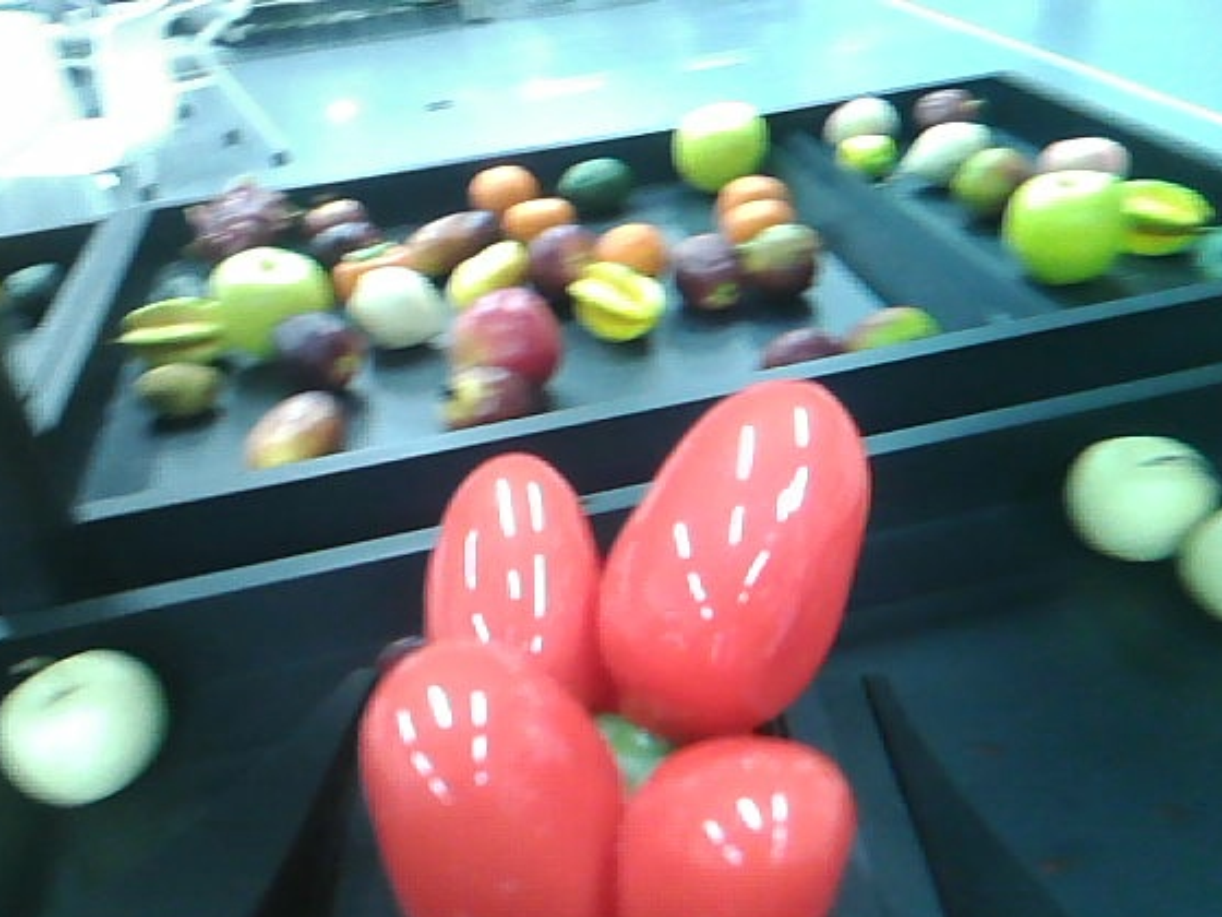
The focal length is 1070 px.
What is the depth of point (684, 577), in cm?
11.2
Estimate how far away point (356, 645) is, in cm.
74.3
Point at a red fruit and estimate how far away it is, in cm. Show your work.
Pixel: (738, 835)
Endpoints: (621, 840), (828, 909)
Apparent span = sqrt((828 - 621)^2 + (909 - 840)^2) = 218 px
True span: about 1.8 cm
Depth = focal length * true span / apparent span = 1070 * 1.8 / 218 = 8.8 cm
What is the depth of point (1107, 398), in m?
0.785
